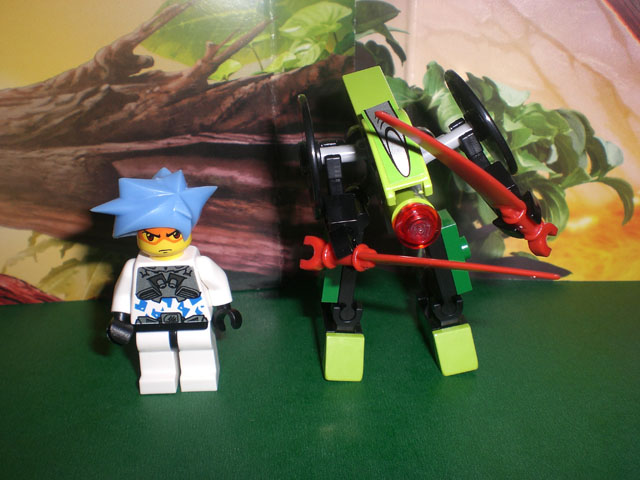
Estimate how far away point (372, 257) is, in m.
0.131
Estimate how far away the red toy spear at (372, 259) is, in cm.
13.4
